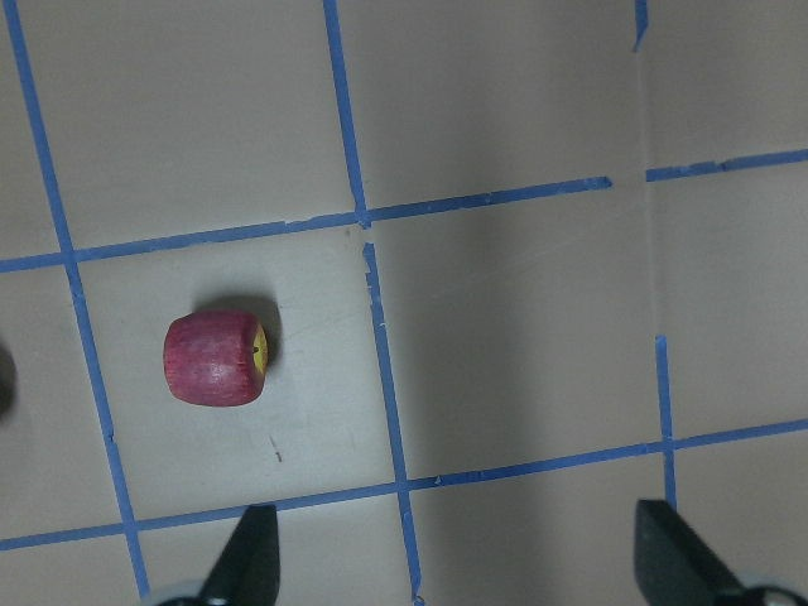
100 millimetres of clearance, enough for the red apple at pixel 215,359?
Yes
How far back from the lens is the red apple at pixel 215,359? No need to be exact. Spell it out.
Four hundred twenty-three millimetres
